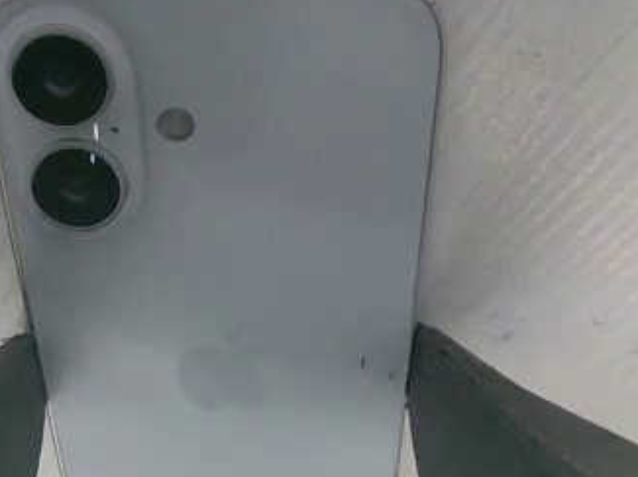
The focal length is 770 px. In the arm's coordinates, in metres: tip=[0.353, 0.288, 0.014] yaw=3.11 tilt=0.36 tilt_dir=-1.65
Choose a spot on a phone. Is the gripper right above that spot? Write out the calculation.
Phone: pixel (212, 140)
Going straight down, the gripper lands at: (226, 342)
Offset right in the image ≈ -0.001 m
Offset up in the image ≈ 0.043 m
Image right, in the arm's axes = (cos(yaw), sin(yaw)) = (cos(3.11), sin(3.11)) = (-1.000, 0.032)
Image up, in the arm's axes = (-sin(yaw), cos(yaw)) = (-0.032, -1.000)
Move = offset right × image right + offset up × image up = -0.001 × (-1.000, 0.032) + 0.043 × (-0.032, -1.000) = (0.000, -0.043) m
Target = tip + move = (0.353, 0.288) + (0.000, -0.043) = (0.353, 0.245) m
Length of the move = √(0.000² + (-0.043)²) = 0.043 m
Lined up (within 0.02 m)? 0.043 ≥ 0.02, so no
